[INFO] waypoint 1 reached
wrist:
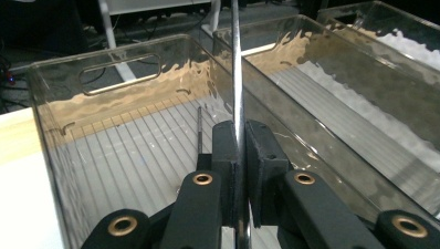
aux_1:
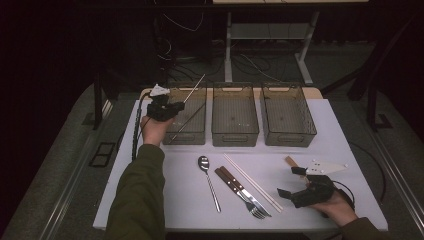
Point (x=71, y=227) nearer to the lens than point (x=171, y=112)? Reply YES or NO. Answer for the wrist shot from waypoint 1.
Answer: YES
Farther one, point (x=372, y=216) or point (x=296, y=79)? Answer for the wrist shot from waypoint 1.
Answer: point (x=296, y=79)
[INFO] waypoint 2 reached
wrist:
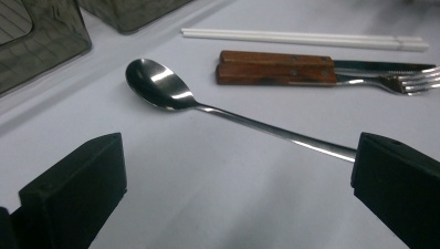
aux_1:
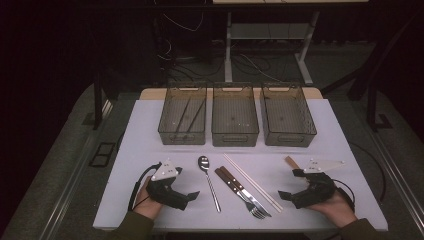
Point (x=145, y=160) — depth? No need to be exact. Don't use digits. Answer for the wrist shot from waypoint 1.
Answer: two hundred thirty-four millimetres
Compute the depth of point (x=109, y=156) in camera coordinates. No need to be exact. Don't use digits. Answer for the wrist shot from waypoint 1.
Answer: two hundred thirty-two millimetres
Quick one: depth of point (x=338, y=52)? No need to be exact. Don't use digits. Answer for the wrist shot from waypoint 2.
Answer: two hundred thirty-five millimetres
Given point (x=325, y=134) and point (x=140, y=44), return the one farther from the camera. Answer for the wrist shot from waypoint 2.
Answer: point (x=140, y=44)
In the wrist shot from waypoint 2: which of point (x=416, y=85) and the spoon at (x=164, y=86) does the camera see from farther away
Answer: point (x=416, y=85)
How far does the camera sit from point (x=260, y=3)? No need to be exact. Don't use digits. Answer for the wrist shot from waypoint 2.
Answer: two hundred seventy-three millimetres
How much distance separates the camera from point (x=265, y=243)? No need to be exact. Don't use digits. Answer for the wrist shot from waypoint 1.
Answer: one hundred ninety-four millimetres
